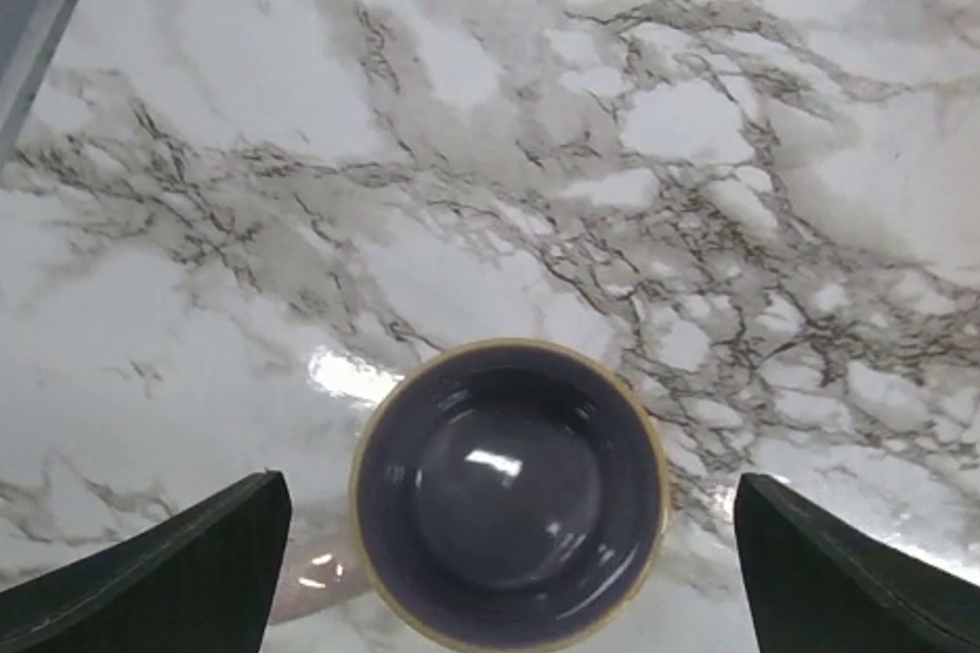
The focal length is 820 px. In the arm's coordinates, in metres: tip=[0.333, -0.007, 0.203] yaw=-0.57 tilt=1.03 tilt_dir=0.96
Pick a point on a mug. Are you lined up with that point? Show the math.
Mug: pixel (508, 477)
Spot straight below the gripper: (500, 505)
Error right in the picture ≈ 0.002 m
Error up in the picture ≈ 0.007 m
Picture right, in the arm's axes = (cos(yaw), sin(yaw)) = (cos(-0.57), sin(-0.57)) = (0.842, -0.540)
Picture up, in the arm's axes = (-sin(yaw), cos(yaw)) = (0.540, 0.842)
Move = error right · picture right + error up · picture up = 0.002 · (0.842, -0.540) + 0.007 · (0.540, 0.842) = (0.005, 0.005) m
Target = tip + move = (0.333, -0.007) + (0.005, 0.005) = (0.338, -0.002) m
Distance to move = √(0.005² + 0.005²) = 0.007 m
Lined up (within 0.02 m)? 0.007 < 0.02, so yes
